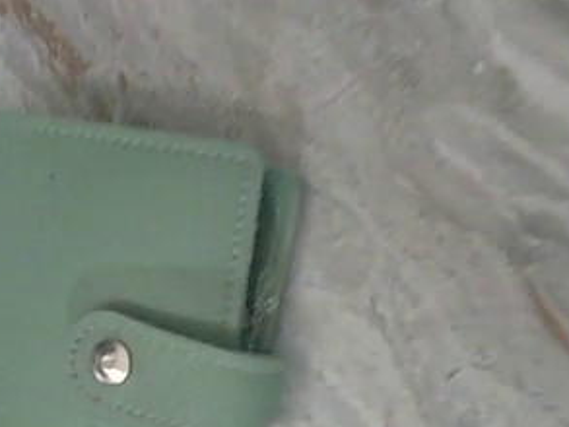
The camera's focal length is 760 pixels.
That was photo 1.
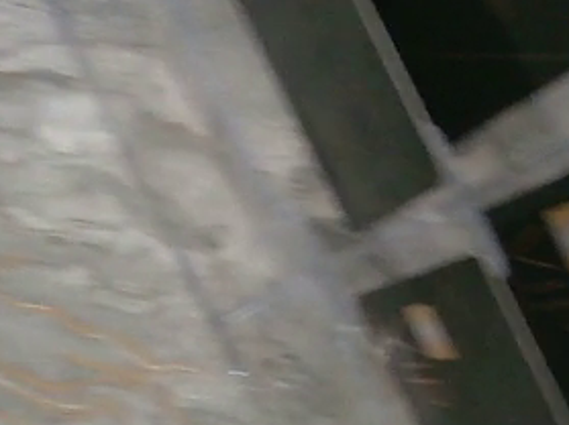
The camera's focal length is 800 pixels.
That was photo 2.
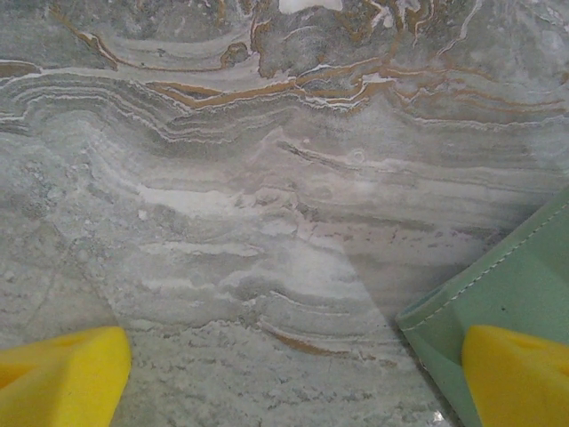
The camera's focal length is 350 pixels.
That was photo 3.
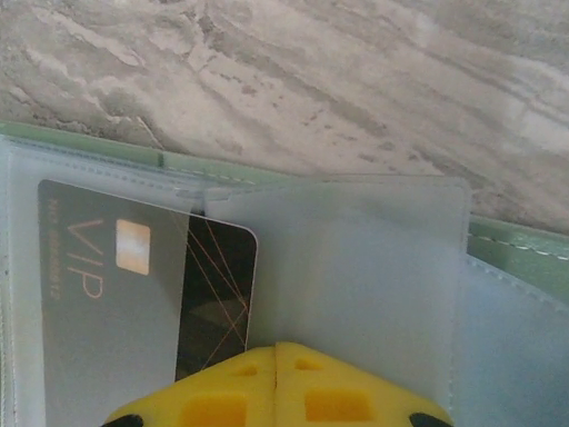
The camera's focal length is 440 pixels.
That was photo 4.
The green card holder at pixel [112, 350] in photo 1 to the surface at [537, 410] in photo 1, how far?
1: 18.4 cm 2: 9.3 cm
2: 9.3 cm
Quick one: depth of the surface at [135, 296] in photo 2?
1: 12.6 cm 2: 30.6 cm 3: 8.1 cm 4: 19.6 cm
4: 19.6 cm
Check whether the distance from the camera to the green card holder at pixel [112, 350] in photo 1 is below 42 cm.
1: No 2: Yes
2: Yes
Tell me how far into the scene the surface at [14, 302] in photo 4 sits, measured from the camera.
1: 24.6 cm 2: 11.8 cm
2: 11.8 cm
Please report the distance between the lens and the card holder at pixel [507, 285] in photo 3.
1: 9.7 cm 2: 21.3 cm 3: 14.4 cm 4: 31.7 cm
1: 9.7 cm
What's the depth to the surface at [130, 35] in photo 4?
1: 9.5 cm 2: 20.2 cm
1: 9.5 cm
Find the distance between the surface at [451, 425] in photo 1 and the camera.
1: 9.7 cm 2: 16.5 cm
2: 16.5 cm
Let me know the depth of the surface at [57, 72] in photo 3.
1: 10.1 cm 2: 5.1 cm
1: 10.1 cm
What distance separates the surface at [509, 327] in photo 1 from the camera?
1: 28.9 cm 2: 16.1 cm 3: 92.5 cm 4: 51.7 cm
2: 16.1 cm
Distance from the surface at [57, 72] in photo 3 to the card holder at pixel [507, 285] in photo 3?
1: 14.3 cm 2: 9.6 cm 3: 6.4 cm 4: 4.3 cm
1: 14.3 cm
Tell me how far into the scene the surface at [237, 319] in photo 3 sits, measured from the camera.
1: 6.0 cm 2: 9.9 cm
2: 9.9 cm
